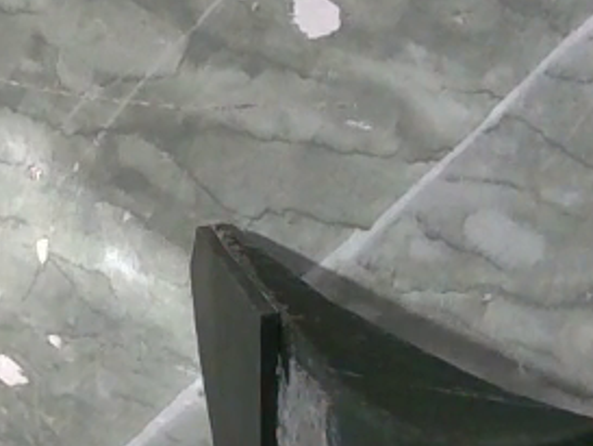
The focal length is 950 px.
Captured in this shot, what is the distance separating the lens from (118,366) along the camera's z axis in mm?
171

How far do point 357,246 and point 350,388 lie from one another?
0.204 feet

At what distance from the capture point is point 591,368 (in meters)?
0.138

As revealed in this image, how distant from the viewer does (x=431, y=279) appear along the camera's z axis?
143mm

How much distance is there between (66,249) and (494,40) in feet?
0.268

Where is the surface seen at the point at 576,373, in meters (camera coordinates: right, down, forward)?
(0.035, 0.019, 0.139)

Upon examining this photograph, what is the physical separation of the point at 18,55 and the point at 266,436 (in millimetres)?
90

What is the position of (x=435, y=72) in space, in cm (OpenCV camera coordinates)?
(1.8, -2.1, 13.4)

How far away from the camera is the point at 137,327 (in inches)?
6.55

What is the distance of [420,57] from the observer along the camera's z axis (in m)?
0.134

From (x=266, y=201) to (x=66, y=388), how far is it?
59 millimetres

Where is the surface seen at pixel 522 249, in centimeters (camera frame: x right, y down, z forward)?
(2.9, 0.3, 13.7)

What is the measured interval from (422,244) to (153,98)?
0.155ft

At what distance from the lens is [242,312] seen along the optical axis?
0.112 metres

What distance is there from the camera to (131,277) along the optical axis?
0.164 meters

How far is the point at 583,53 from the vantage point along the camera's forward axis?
0.415ft

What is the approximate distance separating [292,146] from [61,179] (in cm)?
4.5

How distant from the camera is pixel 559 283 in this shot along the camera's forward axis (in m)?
0.136
